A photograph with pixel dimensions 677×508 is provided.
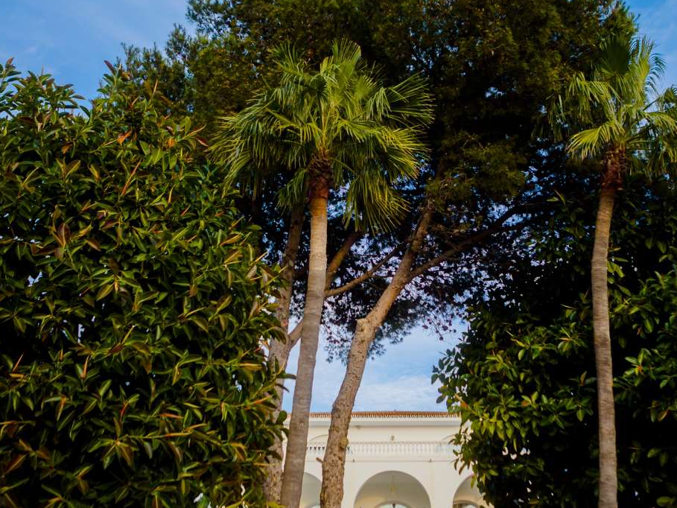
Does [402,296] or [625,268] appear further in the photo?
[402,296]

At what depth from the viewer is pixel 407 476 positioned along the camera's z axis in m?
29.9

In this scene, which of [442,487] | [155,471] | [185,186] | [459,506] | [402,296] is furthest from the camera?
[459,506]

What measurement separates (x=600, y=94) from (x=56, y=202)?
807 centimetres

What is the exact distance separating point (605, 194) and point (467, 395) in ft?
14.0

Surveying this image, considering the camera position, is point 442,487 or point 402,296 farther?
point 442,487

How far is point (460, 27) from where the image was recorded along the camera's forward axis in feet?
43.0

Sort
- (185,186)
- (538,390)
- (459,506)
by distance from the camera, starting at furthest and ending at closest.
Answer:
(459,506)
(538,390)
(185,186)

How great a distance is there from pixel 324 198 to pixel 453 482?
19.5 metres

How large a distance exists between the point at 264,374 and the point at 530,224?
23.7 ft

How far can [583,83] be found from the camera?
37.0 ft

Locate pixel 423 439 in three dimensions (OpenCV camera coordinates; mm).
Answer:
(3542, 7649, 29989)

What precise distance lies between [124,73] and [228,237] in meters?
3.38

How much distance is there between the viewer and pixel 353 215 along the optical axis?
1182cm

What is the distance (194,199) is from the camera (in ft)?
32.4

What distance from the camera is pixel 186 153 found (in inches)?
417

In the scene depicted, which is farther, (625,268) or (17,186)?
(625,268)

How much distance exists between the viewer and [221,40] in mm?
14147

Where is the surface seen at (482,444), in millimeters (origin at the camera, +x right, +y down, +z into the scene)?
(2427, 3183, 12052)

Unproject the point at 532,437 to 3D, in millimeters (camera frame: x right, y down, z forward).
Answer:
(3218, 3044, 11873)

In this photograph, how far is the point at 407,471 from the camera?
28137 millimetres

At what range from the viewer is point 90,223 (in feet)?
29.2

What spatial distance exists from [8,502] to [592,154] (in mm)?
9012
